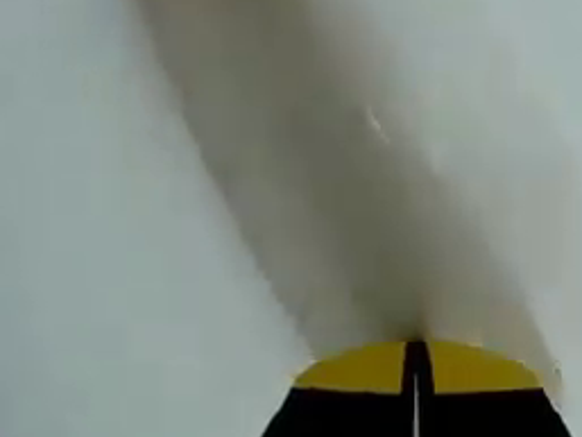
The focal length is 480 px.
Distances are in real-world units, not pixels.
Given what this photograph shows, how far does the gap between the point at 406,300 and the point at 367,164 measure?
0.046 m

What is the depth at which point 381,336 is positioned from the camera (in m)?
0.155

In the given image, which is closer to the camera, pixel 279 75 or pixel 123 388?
pixel 279 75

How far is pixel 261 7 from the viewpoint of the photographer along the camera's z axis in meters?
0.167

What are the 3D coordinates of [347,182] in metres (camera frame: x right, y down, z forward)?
(0.019, -0.012, 0.157)

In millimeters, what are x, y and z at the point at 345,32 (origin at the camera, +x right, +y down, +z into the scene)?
(18, -64, 157)

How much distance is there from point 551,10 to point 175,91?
0.142 meters

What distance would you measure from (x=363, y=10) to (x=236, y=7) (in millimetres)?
50

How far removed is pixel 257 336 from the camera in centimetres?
17.0

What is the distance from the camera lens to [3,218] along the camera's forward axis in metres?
0.221

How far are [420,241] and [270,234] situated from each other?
5.1 centimetres

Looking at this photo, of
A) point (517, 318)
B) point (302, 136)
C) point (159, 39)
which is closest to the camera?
point (517, 318)

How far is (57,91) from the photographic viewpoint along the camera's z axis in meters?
0.206

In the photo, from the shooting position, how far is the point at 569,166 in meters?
0.132

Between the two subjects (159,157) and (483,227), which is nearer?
(483,227)

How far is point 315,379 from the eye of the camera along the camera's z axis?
0.303 feet

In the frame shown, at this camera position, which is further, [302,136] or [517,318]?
[302,136]

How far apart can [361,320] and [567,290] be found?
2.67 inches

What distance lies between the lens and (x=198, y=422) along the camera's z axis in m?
0.182

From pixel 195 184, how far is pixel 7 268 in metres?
0.131

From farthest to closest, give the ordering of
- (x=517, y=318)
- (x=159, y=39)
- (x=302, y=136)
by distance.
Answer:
(x=159, y=39), (x=302, y=136), (x=517, y=318)

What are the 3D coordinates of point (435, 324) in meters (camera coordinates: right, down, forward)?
(0.045, 0.036, 0.149)

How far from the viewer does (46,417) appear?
0.217m
